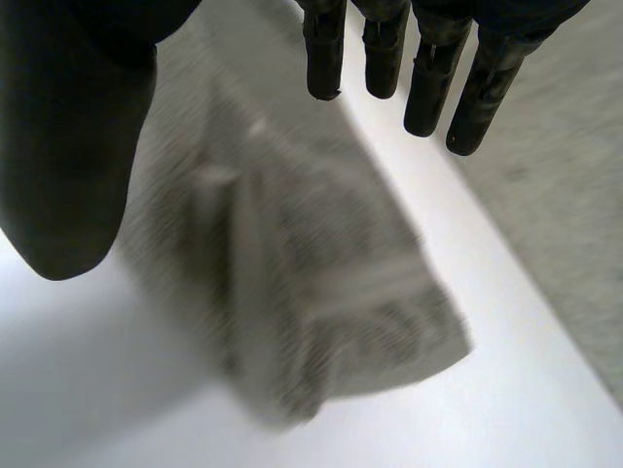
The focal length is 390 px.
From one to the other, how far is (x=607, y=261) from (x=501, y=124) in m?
0.25

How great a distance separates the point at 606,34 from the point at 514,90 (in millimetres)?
119

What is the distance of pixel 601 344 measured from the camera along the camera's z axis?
0.55 m

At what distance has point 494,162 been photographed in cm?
61.0

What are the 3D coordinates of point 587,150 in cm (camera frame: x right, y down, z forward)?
(39.1, -11.2, 53.2)

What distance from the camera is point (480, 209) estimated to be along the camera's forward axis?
58.7 cm

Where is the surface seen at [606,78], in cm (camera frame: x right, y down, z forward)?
(39.9, -20.3, 50.7)

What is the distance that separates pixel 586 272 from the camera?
0.55 metres

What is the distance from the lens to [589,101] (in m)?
0.52

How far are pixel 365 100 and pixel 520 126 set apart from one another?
25.2 cm

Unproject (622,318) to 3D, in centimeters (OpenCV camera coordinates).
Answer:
(44.1, 12.3, 53.3)

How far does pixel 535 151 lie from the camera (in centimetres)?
57.2

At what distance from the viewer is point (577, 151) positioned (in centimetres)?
53.8

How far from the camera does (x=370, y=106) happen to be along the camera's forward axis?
1.718 ft

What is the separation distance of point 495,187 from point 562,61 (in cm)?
19.4

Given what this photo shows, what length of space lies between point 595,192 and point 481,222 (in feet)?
0.52

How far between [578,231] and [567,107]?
17.8 cm

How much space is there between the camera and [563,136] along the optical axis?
548mm
